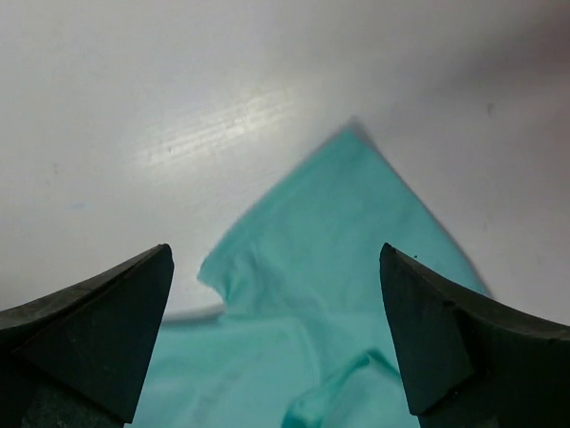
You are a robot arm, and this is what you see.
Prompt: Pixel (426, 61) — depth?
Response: approx. 217 mm

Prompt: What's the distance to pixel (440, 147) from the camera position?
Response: approx. 233 mm

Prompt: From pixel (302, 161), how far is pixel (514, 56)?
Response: approx. 138 mm

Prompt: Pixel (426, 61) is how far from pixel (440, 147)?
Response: approx. 53 mm

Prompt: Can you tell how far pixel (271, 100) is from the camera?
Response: approx. 245 mm

